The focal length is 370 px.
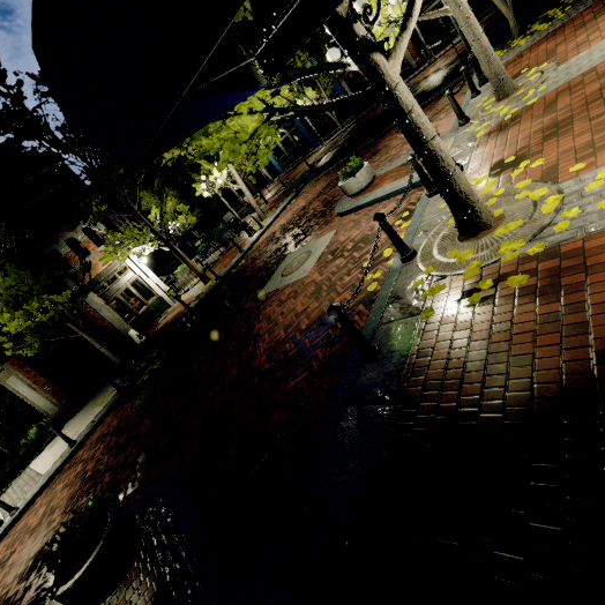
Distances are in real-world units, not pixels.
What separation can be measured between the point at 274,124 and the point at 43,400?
14.8 meters

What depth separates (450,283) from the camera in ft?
15.0

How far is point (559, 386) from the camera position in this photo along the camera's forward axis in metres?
2.74

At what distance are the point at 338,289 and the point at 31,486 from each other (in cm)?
1084

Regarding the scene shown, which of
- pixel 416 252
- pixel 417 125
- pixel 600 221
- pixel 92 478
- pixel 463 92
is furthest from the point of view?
pixel 463 92

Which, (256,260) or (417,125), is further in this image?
(256,260)

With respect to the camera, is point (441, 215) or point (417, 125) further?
point (441, 215)

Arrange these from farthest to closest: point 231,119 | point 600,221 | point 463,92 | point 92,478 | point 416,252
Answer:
point 463,92, point 92,478, point 416,252, point 231,119, point 600,221

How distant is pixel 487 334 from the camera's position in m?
3.56

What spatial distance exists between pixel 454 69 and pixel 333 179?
7246mm

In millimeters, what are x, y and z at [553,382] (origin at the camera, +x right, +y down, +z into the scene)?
(1860, 593, 2796)

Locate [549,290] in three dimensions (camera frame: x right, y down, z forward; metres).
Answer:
(2.28, -0.11, 3.49)

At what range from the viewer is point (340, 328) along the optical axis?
5808 mm

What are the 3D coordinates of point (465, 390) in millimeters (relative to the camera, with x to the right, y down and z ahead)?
(1409, 761, 3236)

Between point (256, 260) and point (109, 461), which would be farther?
point (256, 260)

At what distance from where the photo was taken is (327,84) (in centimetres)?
2887

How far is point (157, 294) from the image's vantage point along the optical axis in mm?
18622

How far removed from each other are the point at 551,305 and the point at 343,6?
335 centimetres

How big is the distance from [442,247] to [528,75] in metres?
6.25

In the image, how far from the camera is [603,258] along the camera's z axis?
132 inches

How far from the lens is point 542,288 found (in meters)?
3.56

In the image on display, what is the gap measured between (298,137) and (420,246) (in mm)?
33844

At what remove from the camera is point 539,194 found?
466 cm
